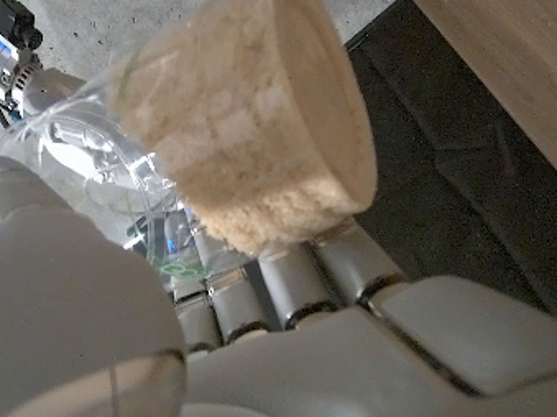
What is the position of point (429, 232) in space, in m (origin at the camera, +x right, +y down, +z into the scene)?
(0.210, 0.036, 0.606)

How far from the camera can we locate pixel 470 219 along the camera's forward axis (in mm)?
586

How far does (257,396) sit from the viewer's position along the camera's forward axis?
2.52 inches

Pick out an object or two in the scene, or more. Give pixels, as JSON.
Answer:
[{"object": "sugar cup", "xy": [245, 120]}]

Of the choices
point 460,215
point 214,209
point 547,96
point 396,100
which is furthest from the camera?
point 396,100

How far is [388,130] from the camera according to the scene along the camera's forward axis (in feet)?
2.438

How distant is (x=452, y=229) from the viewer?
1.940ft

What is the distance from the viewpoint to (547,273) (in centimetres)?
50.8

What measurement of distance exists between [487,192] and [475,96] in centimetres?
16.6

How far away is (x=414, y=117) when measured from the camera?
0.726m

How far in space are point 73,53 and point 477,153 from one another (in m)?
0.843

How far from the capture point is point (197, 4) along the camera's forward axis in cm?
83.5

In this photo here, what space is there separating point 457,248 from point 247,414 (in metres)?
0.565

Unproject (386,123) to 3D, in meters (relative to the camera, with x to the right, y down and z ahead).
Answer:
(0.184, -0.138, 0.753)

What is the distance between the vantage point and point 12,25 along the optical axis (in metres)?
0.298

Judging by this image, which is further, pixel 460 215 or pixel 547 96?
pixel 460 215

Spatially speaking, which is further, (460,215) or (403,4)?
(403,4)

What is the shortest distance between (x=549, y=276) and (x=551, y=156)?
13.5 cm
